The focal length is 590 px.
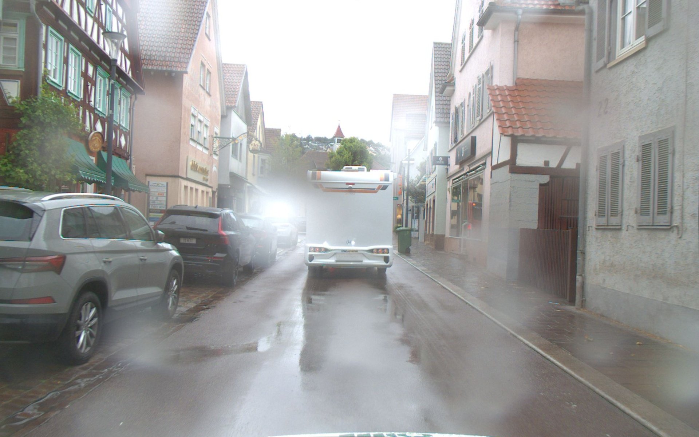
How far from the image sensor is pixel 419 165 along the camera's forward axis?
4805 centimetres

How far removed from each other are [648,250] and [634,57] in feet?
9.13

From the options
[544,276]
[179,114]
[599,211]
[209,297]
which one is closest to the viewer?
[599,211]

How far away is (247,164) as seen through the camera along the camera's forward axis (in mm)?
43563

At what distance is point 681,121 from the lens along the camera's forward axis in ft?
24.6

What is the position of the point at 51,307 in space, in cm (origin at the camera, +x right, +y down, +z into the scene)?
(-274, 80, 530)

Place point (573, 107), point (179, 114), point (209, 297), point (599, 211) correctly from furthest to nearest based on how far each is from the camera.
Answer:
1. point (179, 114)
2. point (573, 107)
3. point (209, 297)
4. point (599, 211)

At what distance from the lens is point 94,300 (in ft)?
17.8

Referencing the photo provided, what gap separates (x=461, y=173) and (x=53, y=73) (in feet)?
50.7

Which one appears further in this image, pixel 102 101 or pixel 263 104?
pixel 263 104

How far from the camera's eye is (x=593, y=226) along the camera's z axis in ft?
32.7

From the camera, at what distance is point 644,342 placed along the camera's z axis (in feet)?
23.8

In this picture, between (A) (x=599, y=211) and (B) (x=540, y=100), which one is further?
(B) (x=540, y=100)

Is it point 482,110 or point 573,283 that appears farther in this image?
point 482,110

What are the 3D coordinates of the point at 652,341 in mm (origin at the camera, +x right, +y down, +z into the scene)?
(3736, 1506, 7378)

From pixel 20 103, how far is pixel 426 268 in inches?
441

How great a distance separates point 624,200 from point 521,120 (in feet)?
22.4

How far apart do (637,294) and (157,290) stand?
6.73 meters

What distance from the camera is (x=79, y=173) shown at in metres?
14.5

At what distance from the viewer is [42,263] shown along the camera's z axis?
5.08 meters

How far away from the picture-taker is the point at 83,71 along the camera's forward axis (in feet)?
56.6

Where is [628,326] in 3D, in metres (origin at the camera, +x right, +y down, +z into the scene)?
(3.88, 1.51, 8.34)

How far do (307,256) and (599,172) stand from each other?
7205 millimetres
